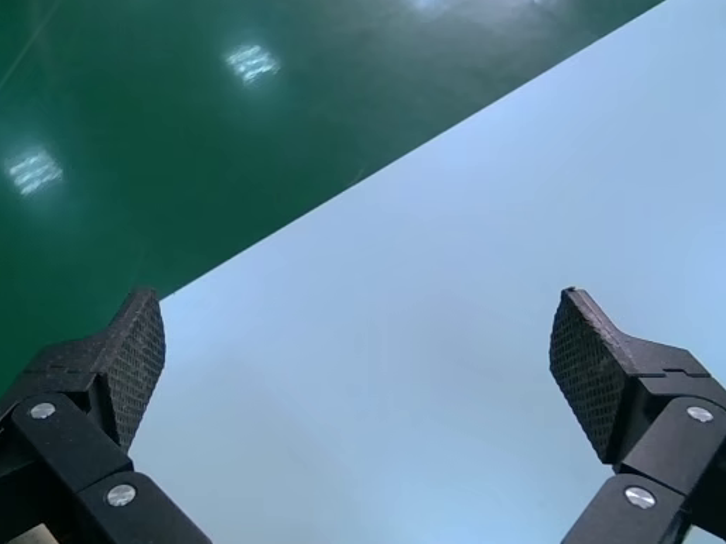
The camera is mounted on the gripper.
The segment joining the white table at column 454, row 286 and the surface at column 405, row 345 has a length of 0.06 metres.
The z-distance from the camera to the white table at column 454, row 286 is 0.48 metres.
From where the picture was taken, the surface at column 176, row 358 is about 0.43 metres away.
A string stretched from the surface at column 302, row 343 to the surface at column 176, row 358 would measure 0.09 metres.
The surface at column 303, row 419 sits 0.42 metres from the camera.
The surface at column 302, row 343 has a depth from the camera of 0.44 metres.
